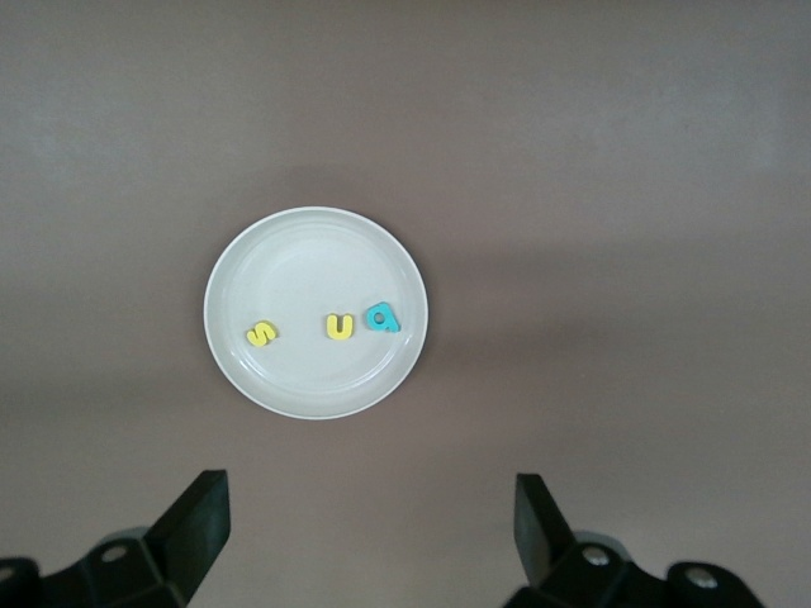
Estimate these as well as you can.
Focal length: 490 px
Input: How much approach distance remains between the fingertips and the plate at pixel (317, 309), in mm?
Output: roughly 303 millimeters
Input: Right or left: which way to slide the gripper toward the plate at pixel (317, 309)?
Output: left
